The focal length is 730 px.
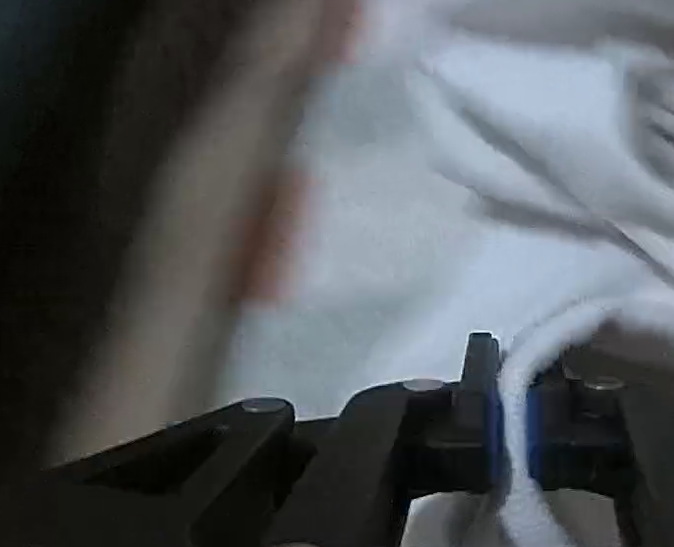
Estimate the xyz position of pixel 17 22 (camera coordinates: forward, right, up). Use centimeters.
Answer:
(23.0, -11.6, 8.2)

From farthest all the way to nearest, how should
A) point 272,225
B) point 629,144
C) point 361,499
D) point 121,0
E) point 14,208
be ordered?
point 272,225
point 121,0
point 14,208
point 629,144
point 361,499

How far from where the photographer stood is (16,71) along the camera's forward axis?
0.219 m

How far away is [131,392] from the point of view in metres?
0.244

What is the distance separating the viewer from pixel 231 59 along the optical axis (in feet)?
0.989

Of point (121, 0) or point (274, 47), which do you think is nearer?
point (121, 0)

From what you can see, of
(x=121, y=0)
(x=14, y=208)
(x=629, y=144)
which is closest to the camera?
(x=629, y=144)

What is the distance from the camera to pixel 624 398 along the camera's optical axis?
97 mm

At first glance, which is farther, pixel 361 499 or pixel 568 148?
pixel 568 148

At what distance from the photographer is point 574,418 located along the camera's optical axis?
0.102 meters

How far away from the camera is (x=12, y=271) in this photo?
209 mm

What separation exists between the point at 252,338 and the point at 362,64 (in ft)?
0.477

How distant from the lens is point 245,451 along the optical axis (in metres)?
0.088

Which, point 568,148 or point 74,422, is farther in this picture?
point 74,422

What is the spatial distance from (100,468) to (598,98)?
138 millimetres

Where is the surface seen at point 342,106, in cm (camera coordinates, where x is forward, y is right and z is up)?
(32.9, 0.1, 7.5)

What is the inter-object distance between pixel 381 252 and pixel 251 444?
0.175 metres

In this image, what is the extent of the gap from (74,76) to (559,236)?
16.6 centimetres

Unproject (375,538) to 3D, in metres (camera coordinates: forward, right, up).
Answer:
(0.073, 0.003, -0.028)

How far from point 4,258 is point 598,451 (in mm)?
179

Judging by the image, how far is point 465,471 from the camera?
0.318 feet

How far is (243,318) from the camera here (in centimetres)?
28.4

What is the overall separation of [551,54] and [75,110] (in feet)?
0.506
